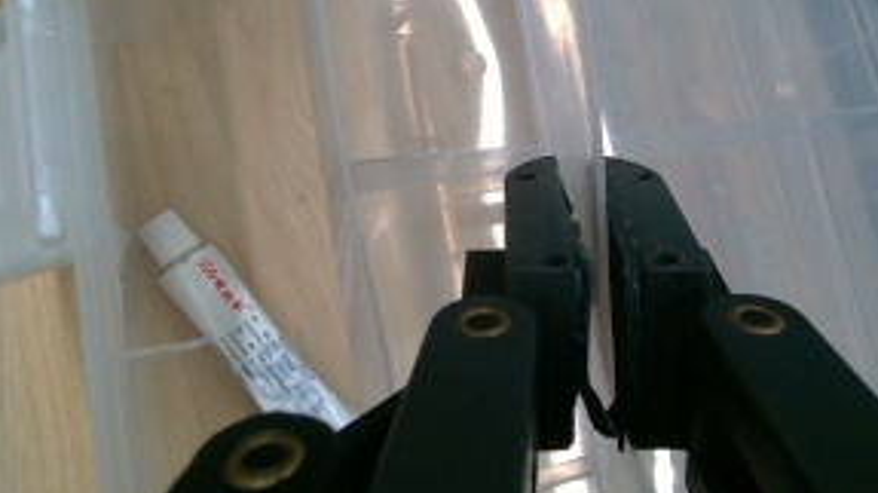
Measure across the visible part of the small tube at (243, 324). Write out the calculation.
Physical size ≈ 2.1 cm
Edges: (214, 349), (261, 310)
Size in the image = sqrt((261 - 214)^2 + (349 - 310)^2) = 61 px
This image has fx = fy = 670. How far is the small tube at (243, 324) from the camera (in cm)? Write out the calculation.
Distance = focal length * physical size / size in the image = 670 * 2.1 / 61 = 23.1 cm
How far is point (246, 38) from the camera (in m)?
0.273
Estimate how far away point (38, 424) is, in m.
0.212
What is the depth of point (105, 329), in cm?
14.6
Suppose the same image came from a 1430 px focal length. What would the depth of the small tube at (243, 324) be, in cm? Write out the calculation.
Distance = focal length * physical size / size in the image = 1430 * 2.1 / 61 = 49.2 cm
